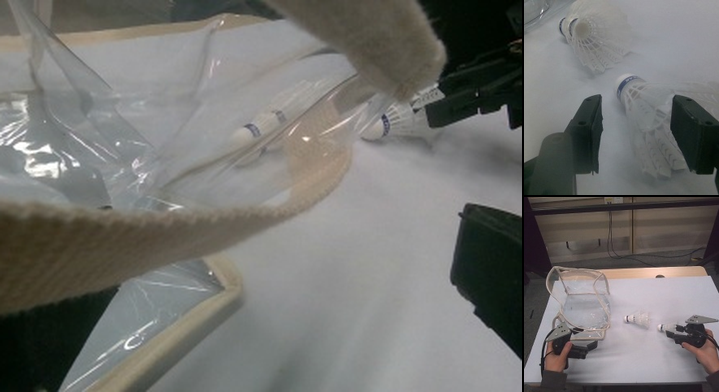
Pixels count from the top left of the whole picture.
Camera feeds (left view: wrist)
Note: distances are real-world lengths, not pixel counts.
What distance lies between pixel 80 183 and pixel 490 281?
21.3 centimetres

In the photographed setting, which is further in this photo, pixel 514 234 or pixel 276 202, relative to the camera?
pixel 276 202

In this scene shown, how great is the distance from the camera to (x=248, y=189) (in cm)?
24.9

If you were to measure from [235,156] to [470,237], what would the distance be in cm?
20.6

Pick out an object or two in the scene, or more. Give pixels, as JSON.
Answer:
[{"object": "cream strap", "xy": [69, 245]}]

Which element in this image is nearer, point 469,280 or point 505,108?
point 469,280

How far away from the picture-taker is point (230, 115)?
1.066ft

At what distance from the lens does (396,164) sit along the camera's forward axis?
31.9 centimetres

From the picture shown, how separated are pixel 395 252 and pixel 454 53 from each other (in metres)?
0.24

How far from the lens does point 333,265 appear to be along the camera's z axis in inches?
8.34

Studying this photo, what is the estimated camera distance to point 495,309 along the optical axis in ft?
0.26

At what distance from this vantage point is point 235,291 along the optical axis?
17.7 cm

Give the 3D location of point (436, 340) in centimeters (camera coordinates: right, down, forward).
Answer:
(9.1, 7.5, 18.7)

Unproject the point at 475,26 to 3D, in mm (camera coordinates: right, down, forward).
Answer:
(202, -160, 338)

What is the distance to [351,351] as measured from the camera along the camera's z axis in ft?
0.56

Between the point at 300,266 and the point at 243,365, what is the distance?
6.7 cm

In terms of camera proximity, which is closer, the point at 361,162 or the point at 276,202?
the point at 276,202

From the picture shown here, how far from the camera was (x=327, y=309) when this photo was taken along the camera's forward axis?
0.612 ft
